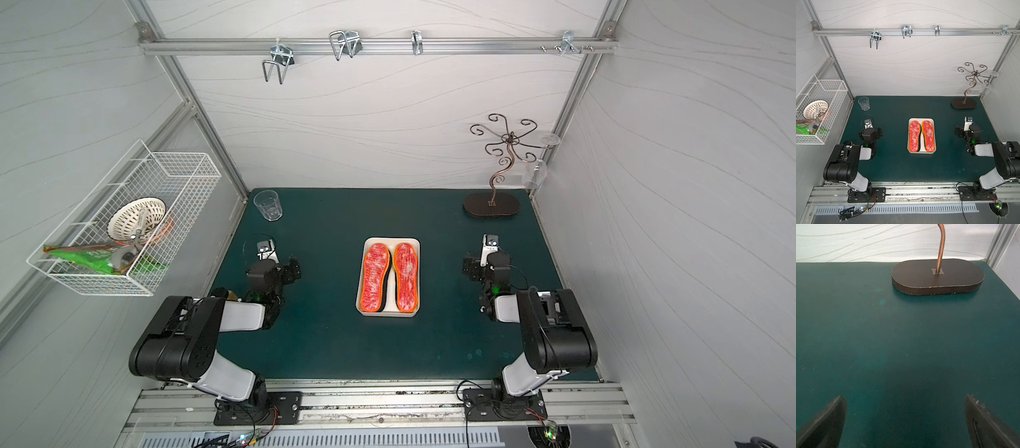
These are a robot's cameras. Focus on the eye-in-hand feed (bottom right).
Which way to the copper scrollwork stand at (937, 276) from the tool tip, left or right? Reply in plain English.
The side of the gripper that the copper scrollwork stand at (937, 276) is on is the right.
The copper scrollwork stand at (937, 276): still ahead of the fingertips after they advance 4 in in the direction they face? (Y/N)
Y
